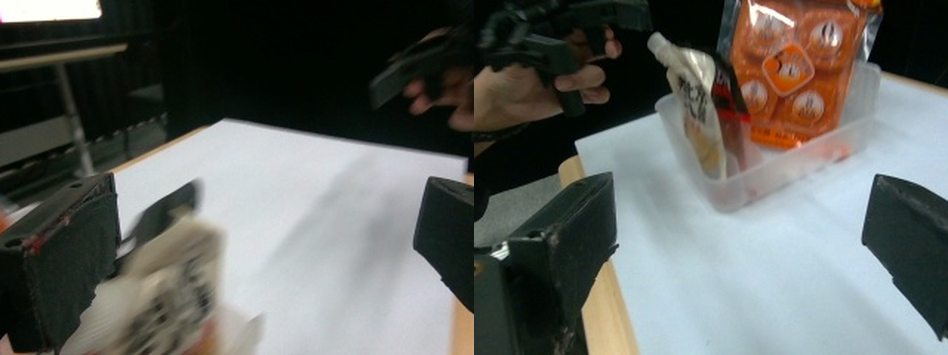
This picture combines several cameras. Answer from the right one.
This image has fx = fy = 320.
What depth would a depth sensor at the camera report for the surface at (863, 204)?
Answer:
33 cm.
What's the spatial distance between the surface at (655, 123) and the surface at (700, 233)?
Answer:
28 cm.
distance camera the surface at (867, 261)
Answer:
27 cm.
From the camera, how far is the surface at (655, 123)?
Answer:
55 cm.
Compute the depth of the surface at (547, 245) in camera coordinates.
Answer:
6 cm.
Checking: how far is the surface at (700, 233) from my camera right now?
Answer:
33 cm.
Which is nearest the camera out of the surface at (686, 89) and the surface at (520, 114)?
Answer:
The surface at (686, 89).
